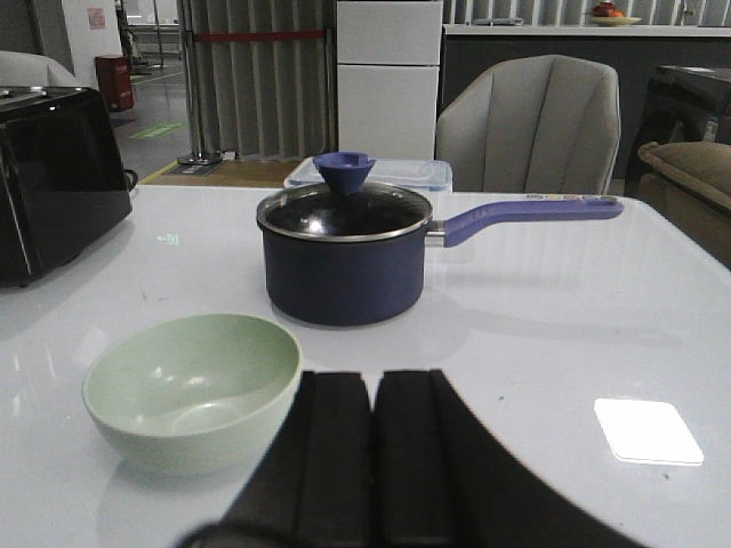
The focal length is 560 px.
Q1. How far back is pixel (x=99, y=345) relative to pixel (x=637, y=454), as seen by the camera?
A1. 0.12 m behind.

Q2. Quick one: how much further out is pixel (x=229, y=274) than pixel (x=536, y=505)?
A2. The gap is 0.56 m.

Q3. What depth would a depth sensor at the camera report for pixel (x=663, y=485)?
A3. 0.35 m, roughly.

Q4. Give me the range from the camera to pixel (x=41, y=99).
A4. It's 0.62 m away.

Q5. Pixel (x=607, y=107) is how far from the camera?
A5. Somewhere near 1.38 m.

